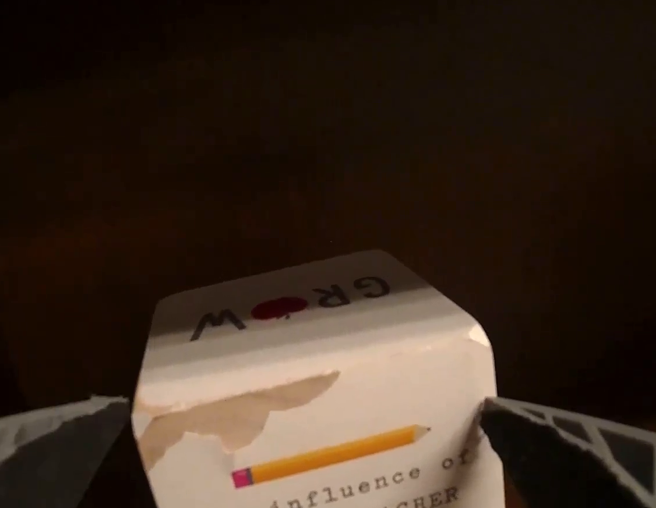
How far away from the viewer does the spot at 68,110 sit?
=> 11.6 in or so.
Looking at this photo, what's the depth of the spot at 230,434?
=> 4.3 in, roughly.
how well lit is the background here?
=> very dark, almost black
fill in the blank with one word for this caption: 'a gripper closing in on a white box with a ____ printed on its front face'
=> pencil
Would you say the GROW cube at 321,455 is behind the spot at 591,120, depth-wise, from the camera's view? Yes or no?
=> no
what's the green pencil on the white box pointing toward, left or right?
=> the pencil is actually yellow-orange, and its tip points to the right.
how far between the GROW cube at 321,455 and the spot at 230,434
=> They're about 0.8 in apart.
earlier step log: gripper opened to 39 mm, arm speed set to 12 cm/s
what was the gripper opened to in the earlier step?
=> 39 mm
